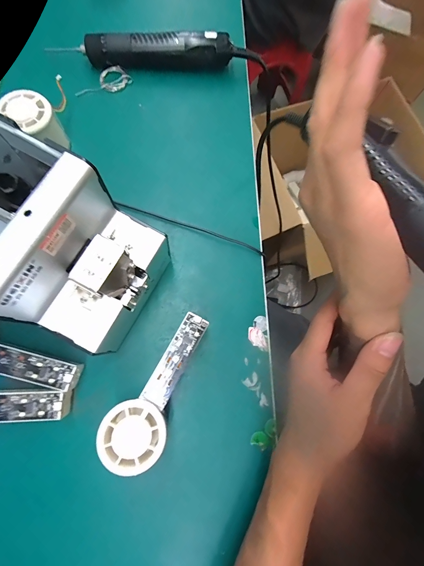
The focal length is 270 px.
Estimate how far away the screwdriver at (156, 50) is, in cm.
37.5
